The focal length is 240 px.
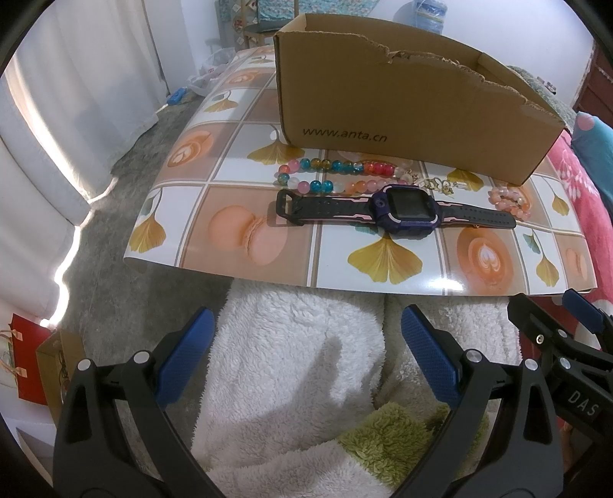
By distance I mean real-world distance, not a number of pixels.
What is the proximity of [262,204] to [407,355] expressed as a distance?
158 mm

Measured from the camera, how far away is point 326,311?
0.158 m

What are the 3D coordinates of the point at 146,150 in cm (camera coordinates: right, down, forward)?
(-86.3, -49.8, 96.3)

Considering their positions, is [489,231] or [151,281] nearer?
[489,231]

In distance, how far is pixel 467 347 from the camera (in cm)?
14.1

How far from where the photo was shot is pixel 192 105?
3.770ft

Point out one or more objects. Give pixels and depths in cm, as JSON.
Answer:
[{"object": "white fleecy blanket", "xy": [291, 367], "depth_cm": 14.4}]

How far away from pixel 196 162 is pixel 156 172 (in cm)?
91.7

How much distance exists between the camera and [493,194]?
0.186 metres

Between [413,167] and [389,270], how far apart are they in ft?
0.377

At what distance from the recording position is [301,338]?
153 mm

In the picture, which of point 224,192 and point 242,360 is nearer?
point 242,360

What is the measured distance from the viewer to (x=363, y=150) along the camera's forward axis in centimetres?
20.7

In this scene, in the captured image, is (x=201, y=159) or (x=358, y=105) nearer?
(x=358, y=105)

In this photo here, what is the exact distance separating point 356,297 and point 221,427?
0.143 metres

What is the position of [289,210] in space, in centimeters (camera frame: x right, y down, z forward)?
(-1.4, -2.4, 17.0)

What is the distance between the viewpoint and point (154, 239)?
165 millimetres

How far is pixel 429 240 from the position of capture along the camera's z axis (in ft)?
0.536
